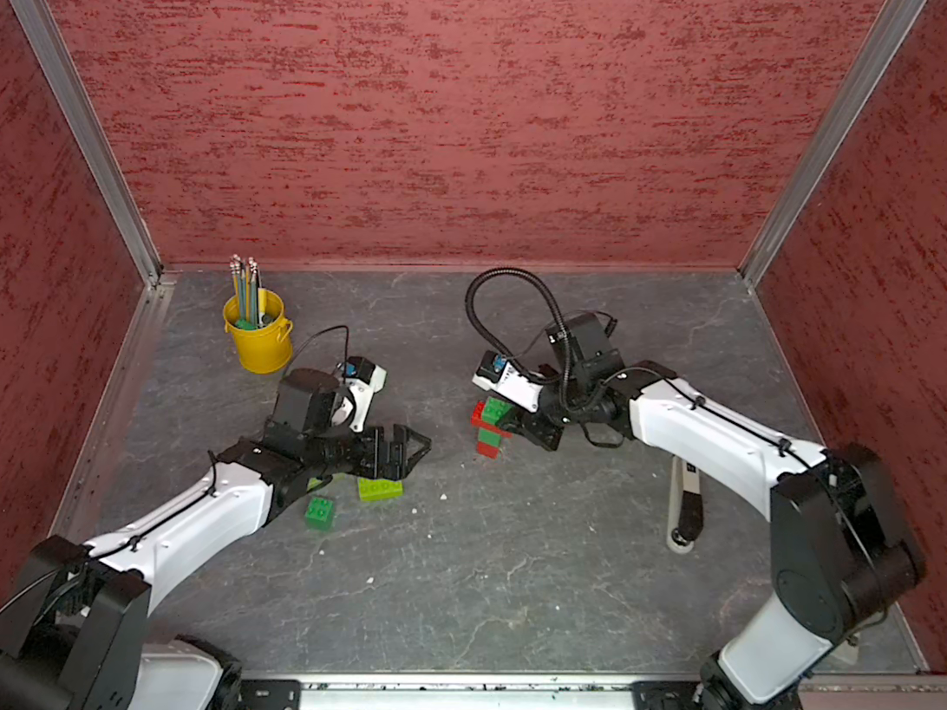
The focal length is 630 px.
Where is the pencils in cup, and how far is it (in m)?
(247, 290), 1.008 m
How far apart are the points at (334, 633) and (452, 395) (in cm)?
40.5
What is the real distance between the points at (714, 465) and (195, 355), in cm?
85.5
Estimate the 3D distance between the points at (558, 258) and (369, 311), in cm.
39.0
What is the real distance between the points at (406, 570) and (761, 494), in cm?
50.7
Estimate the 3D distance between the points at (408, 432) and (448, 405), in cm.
27.2
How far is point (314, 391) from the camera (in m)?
0.68
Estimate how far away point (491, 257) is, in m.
1.25
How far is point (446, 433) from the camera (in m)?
1.01
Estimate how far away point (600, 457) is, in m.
0.98
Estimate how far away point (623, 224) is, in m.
1.17
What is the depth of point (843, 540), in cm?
46.8
